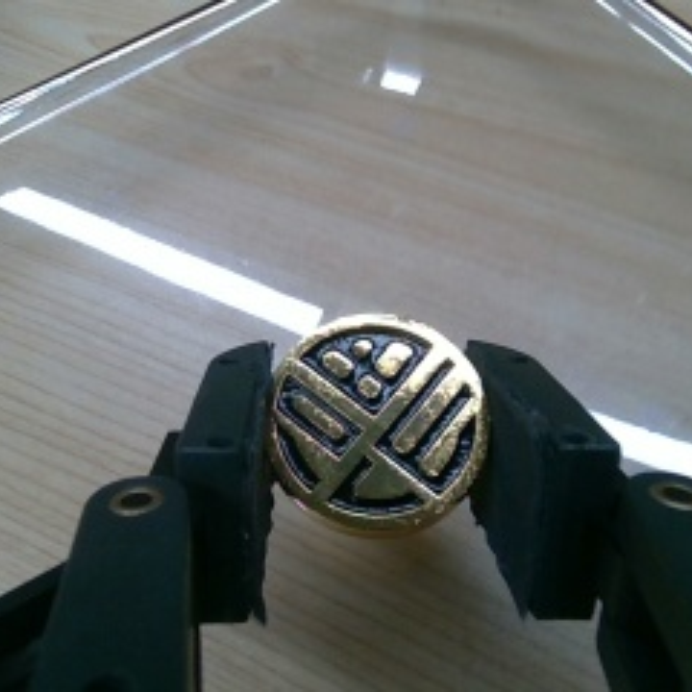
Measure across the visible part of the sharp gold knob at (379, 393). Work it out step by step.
Real size ≈ 3.0 cm
Endpoints: (379, 315), (379, 531)
Apparent size = 531 - 315 = 216 px
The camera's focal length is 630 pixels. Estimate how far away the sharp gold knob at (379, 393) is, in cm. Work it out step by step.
Distance = focal length * real size / apparent size = 630 * 3.0 / 216 = 8.8 cm
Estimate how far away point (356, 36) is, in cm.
19.8
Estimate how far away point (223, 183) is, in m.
0.173
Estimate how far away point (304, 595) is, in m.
0.122
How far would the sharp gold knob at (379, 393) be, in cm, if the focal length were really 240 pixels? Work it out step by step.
Distance = focal length * real size / apparent size = 240 * 3.0 / 216 = 3.3 cm
